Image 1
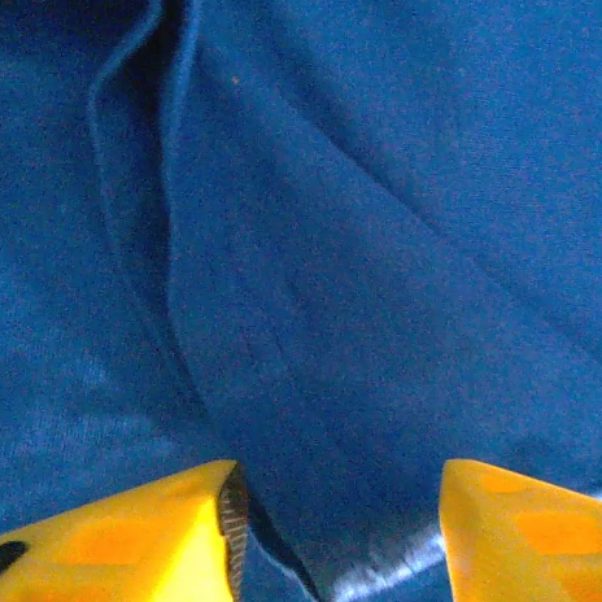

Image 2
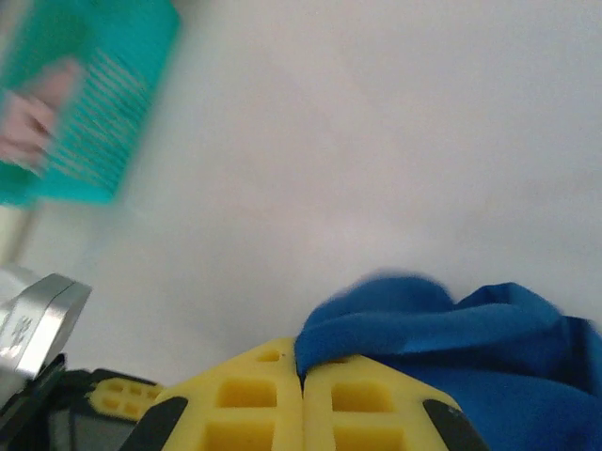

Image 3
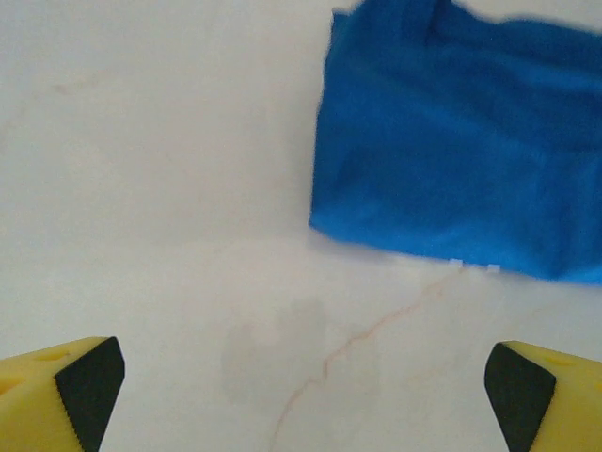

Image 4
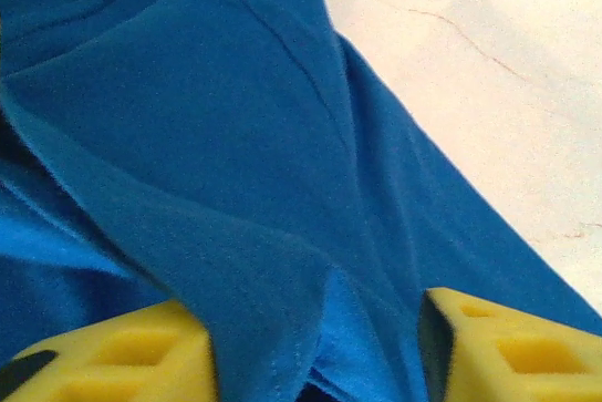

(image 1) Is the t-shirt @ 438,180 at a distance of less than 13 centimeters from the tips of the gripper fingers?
Yes.
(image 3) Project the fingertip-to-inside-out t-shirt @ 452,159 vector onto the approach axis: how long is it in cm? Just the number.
11.5
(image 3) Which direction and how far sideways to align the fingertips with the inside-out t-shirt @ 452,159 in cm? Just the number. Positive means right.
7.6
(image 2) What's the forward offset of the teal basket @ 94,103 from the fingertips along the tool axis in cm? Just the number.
36.3
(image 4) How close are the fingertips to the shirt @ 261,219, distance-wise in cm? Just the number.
7.6
